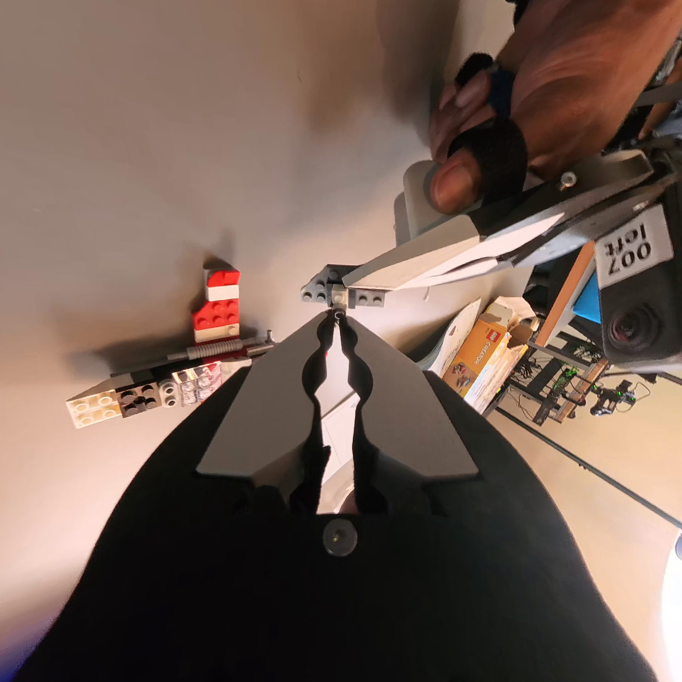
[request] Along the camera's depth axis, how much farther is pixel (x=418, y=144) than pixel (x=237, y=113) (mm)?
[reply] 74
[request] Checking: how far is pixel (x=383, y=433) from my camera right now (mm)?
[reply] 74
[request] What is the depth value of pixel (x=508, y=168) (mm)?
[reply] 125
